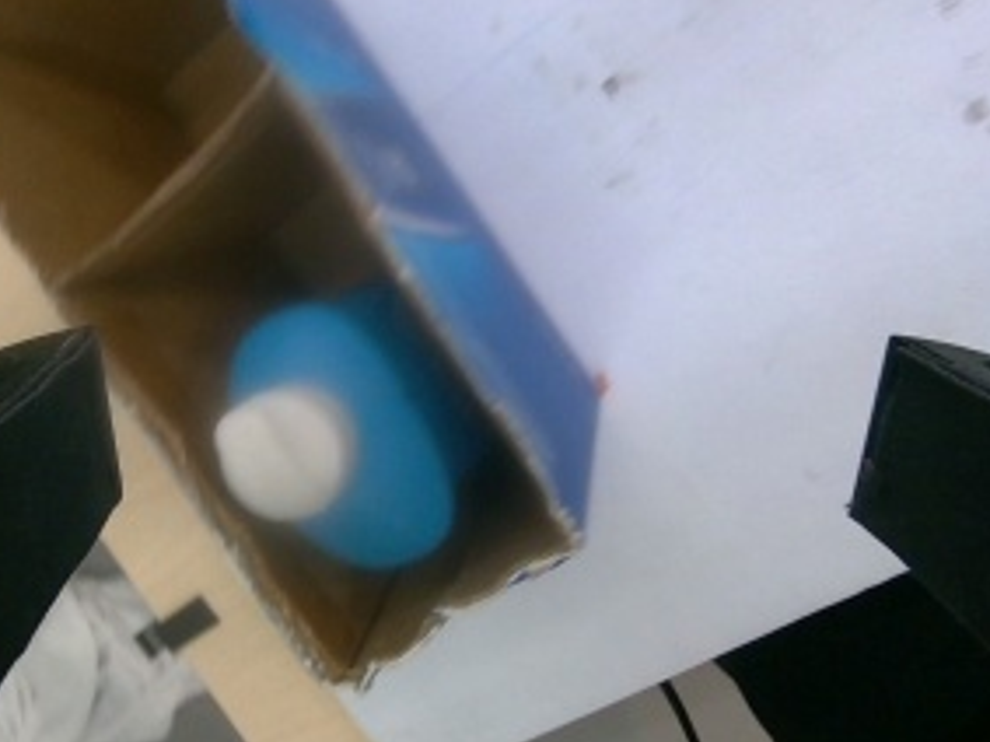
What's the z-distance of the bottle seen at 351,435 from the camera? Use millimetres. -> 194 millimetres
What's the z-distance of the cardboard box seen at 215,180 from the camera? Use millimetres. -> 225 millimetres
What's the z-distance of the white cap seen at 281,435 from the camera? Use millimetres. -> 183 millimetres
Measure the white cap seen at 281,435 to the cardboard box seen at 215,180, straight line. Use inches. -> 3.4 inches
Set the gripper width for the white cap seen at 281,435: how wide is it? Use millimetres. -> 33 millimetres
